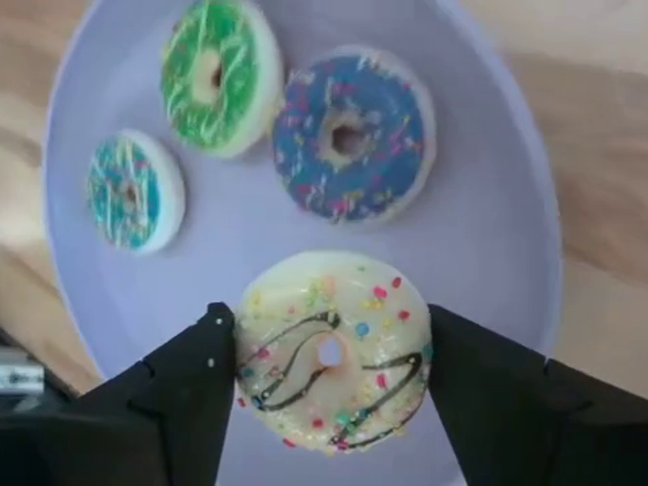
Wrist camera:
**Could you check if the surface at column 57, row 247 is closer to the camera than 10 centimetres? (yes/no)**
No.

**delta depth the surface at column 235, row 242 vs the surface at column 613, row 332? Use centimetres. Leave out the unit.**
4.2

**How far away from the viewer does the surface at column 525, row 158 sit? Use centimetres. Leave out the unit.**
10.1

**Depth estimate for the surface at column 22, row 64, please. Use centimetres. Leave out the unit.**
21.0

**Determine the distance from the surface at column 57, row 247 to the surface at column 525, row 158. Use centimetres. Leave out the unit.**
18.8

